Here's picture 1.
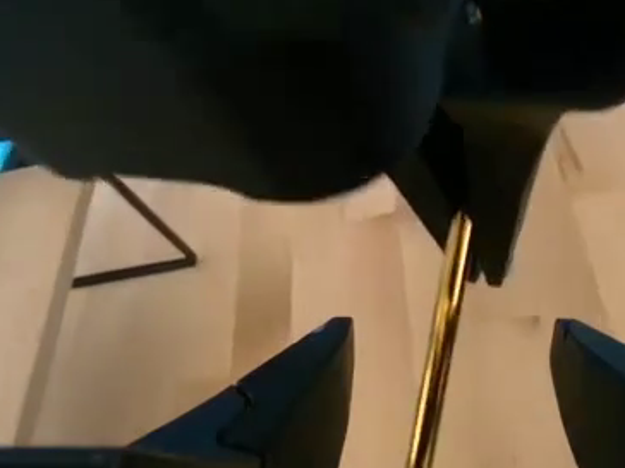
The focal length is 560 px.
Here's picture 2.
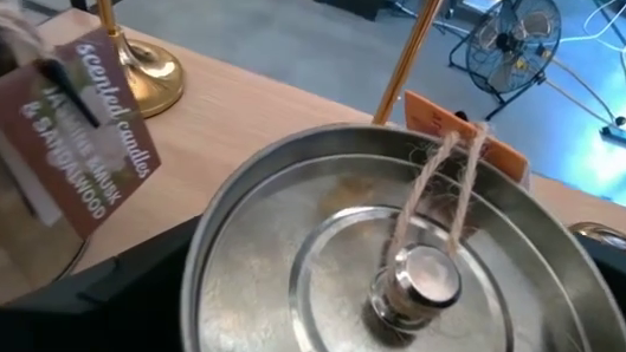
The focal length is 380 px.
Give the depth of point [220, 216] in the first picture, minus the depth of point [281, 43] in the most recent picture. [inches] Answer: -62.7 in
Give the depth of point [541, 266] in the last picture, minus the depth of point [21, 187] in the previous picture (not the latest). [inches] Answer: -11.9 in
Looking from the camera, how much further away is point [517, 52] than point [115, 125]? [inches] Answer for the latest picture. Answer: 73.1 in
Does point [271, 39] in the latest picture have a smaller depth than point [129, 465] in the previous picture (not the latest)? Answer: no
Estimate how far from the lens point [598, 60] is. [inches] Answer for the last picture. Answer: 113.4 in
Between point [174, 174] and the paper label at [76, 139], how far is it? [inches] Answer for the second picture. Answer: 3.0 in
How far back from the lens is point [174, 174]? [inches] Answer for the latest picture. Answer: 7.0 in
